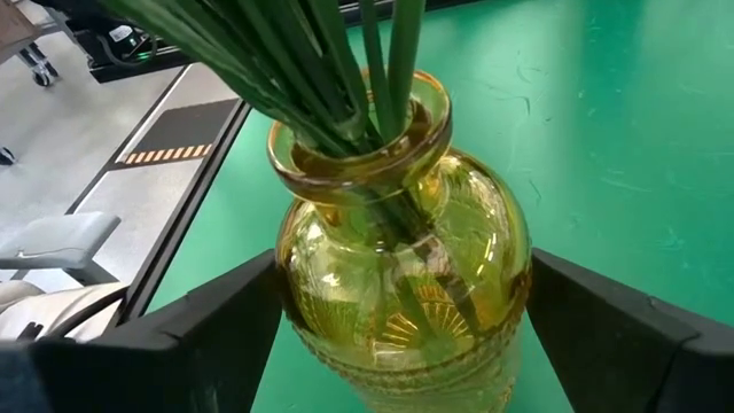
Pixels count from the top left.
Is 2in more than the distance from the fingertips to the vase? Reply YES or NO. YES
